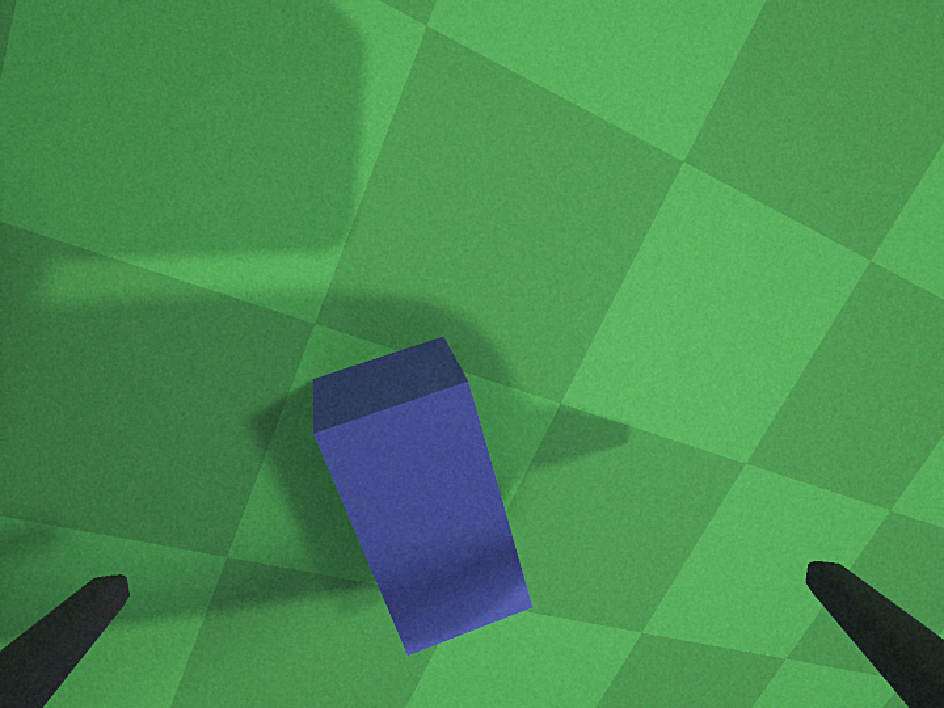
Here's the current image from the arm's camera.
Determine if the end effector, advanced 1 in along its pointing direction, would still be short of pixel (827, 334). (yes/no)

Yes.

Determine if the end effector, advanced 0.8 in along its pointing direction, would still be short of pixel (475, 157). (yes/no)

Yes.

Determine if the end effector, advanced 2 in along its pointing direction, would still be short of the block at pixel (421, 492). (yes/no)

No.

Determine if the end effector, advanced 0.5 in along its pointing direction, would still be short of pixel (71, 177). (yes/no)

Yes.

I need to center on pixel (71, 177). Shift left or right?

left

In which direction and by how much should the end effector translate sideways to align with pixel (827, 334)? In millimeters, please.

right by 86

